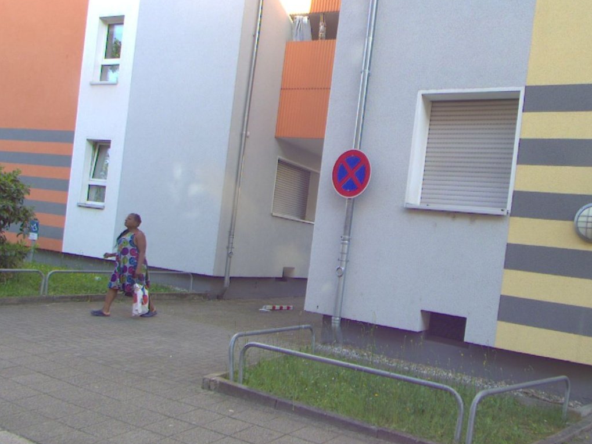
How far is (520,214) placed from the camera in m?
6.03

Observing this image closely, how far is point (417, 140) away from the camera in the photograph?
689 centimetres

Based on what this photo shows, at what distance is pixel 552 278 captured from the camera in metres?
5.81

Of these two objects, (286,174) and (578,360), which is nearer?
(578,360)

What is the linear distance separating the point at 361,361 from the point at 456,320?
125 centimetres

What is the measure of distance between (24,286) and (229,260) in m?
3.87

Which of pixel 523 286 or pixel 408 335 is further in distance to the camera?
pixel 408 335

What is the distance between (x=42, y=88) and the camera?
15250 mm

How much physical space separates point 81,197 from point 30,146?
2252 mm

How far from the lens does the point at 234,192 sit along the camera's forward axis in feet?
40.6

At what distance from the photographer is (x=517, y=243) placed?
19.8 ft

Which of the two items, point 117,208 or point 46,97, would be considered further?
point 46,97

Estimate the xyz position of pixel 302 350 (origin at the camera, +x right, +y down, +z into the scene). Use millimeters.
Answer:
(85, 1483, 6821)

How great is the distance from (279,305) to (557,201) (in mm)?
8154

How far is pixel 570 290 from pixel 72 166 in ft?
39.8

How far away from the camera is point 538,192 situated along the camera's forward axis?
234 inches

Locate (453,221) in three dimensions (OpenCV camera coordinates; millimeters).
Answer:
(1826, -8, 6500)

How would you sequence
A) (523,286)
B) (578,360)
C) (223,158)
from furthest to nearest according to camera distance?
(223,158) → (523,286) → (578,360)

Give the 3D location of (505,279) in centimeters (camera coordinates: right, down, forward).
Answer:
(230, 61, 608)

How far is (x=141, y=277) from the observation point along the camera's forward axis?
8.88 meters

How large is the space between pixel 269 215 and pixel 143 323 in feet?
17.5

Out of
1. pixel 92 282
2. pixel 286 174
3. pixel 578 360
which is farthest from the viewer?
pixel 286 174

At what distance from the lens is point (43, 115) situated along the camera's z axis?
15.2 m
